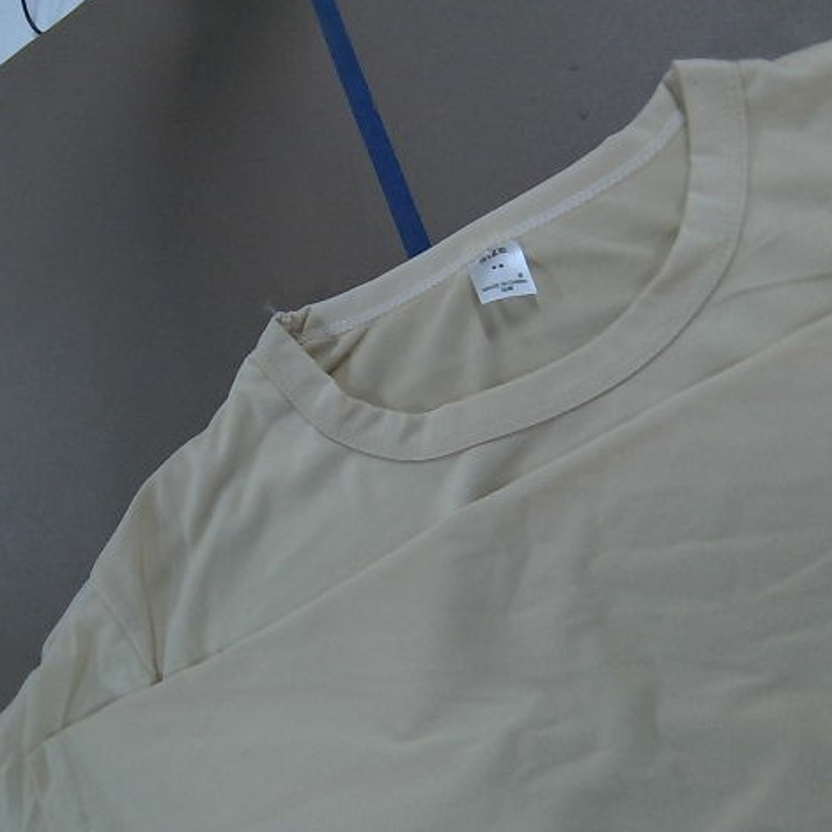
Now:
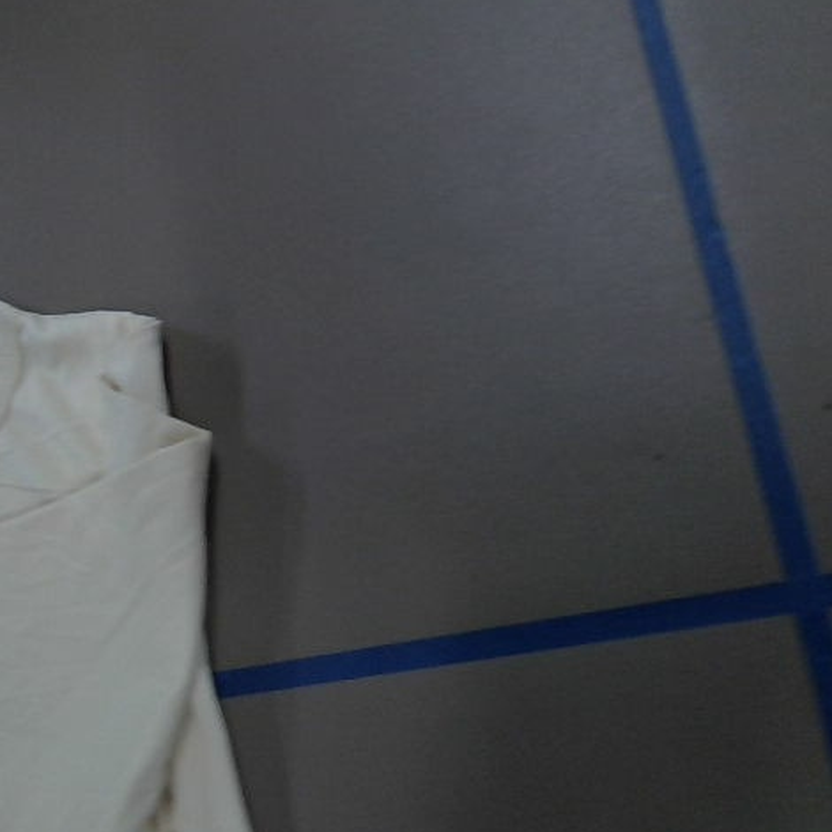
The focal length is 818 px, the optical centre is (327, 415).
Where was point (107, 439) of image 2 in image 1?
out of view
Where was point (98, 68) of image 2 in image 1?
out of view
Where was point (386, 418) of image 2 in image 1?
out of view
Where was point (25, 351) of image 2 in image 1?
[753, 111]
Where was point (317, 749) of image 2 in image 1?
out of view
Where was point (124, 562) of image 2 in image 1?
out of view
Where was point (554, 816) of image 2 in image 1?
out of view
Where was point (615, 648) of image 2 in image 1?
out of view
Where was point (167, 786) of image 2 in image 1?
out of view
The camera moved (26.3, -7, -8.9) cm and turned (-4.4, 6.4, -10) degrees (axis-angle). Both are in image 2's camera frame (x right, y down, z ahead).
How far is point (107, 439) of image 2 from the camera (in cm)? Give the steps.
In image 1: out of view, so can't triangulate
Depth ≈ 34.4 cm
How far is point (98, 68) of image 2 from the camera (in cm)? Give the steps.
In image 1: out of view, so can't triangulate
Depth ≈ 39.5 cm
